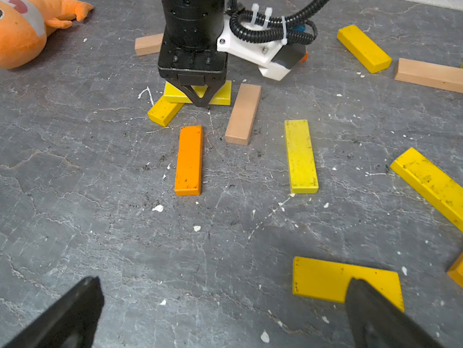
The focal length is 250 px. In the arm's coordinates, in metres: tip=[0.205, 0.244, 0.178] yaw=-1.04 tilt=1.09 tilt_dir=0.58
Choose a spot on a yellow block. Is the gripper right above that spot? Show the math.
Yellow block: pixel (431, 182)
Where the gripper would land: (245, 320)
Gap right in the picture ≈ 0.201 m
Gap up in the picture ≈ 0.113 m
Picture right, in the arm's axes = (cos(yaw), sin(yaw)) = (cos(-1.04), sin(-1.04)) = (0.506, -0.862)
Picture up, in the arm's axes = (-sin(yaw), cos(yaw)) = (0.862, 0.506)
Move = gap right × picture right + gap up × picture up = 0.201 × (0.506, -0.862) + 0.113 × (0.862, 0.506) = (0.199, -0.116) m
Target = tip + move = (0.205, 0.244) + (0.199, -0.116) = (0.404, 0.128) m
Distance to move = √(0.199² + (-0.116)²) = 0.230 m
Lined up (within 0.02 m)? 0.230 ≥ 0.02, so no
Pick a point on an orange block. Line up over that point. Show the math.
Orange block: pixel (188, 174)
Where the gripper would land: (245, 320)
Gap right in the picture ≈ -0.061 m
Gap up in the picture ≈ 0.133 m
Picture right, in the arm's axes = (cos(yaw), sin(yaw)) = (cos(-1.04), sin(-1.04)) = (0.506, -0.862)
Picture up, in the arm's axes = (-sin(yaw), cos(yaw)) = (0.862, 0.506)
Move = gap right × picture right + gap up × picture up = -0.061 × (0.506, -0.862) + 0.133 × (0.862, 0.506) = (0.084, 0.120) m
Target = tip + move = (0.205, 0.244) + (0.084, 0.120) = (0.289, 0.364) m
Distance to move = √(0.084² + 0.120²) = 0.146 m
Lined up to begin with (within 0.02 m)? 0.146 ≥ 0.02, so no
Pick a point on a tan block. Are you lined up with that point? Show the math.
Tan block: pixel (239, 128)
Where the gripper would land: (245, 320)
Gap right in the picture ≈ 0.000 m
Gap up in the picture ≈ 0.193 m
Picture right, in the arm's axes = (cos(yaw), sin(yaw)) = (cos(-1.04), sin(-1.04)) = (0.506, -0.862)
Picture up, in the arm's axes = (-sin(yaw), cos(yaw)) = (0.862, 0.506)
Move = gap right × picture right + gap up × picture up = 0.000 × (0.506, -0.862) + 0.193 × (0.862, 0.506) = (0.166, 0.098) m
Target = tip + move = (0.205, 0.244) + (0.166, 0.098) = (0.371, 0.342) m
Distance to move = √(0.166² + 0.098²) = 0.193 m
Lined up (within 0.02 m)? 0.193 ≥ 0.02, so no
